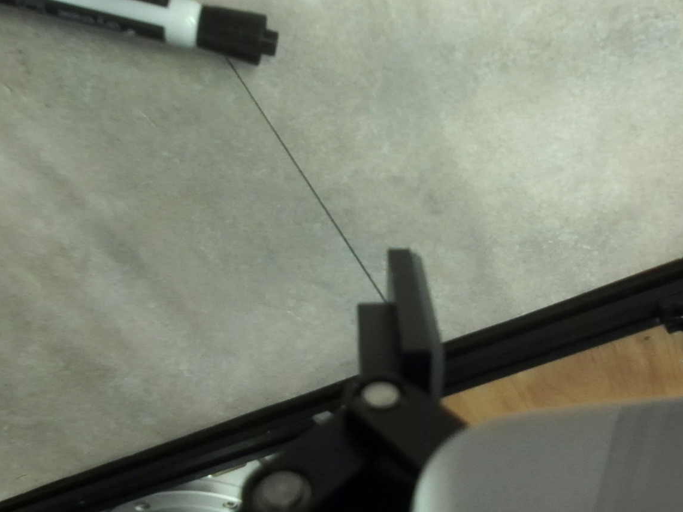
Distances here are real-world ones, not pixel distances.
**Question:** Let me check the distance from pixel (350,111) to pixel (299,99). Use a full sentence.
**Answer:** Measured point to point, pixel (350,111) and pixel (299,99) are 21 millimeters apart.

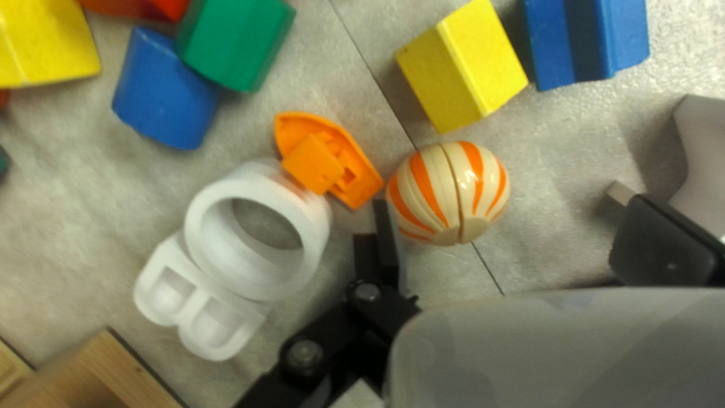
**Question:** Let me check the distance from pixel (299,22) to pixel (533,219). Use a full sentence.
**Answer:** Measured point to point, pixel (299,22) and pixel (533,219) are 153 millimeters apart.

